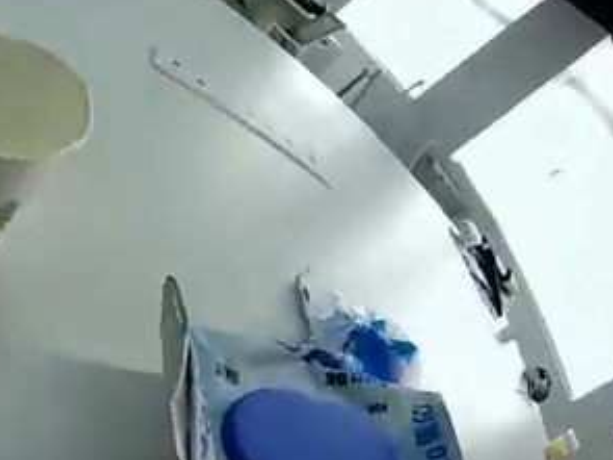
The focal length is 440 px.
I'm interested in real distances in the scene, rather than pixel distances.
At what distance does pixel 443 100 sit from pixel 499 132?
54.0 centimetres

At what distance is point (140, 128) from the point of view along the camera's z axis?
314mm

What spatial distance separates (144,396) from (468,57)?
3.638 metres

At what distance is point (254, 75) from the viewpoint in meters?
0.660

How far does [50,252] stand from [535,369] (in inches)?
70.63

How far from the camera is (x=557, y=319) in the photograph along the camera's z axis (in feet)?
7.291

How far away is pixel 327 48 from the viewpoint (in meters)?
3.365

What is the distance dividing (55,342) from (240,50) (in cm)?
65.5

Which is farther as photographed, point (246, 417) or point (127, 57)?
point (127, 57)

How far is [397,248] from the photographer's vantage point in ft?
2.342

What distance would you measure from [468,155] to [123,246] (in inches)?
120.67

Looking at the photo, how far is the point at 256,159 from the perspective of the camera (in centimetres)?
45.1

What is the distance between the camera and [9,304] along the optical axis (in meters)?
0.150

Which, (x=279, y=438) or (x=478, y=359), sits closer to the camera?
(x=279, y=438)

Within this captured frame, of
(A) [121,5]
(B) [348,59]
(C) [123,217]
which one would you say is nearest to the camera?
(C) [123,217]

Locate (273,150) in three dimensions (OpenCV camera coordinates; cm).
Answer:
(-3.6, -9.2, 50.5)

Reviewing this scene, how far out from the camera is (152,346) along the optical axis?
20.2 centimetres

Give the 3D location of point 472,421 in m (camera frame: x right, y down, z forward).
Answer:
(0.267, 0.268, 0.587)

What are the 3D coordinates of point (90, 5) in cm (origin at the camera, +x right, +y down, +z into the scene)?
(-21.1, -25.6, 39.1)

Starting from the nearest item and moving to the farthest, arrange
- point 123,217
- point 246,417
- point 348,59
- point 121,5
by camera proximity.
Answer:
point 246,417, point 123,217, point 121,5, point 348,59

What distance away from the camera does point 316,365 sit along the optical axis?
0.235 meters

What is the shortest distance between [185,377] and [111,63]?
31.5cm
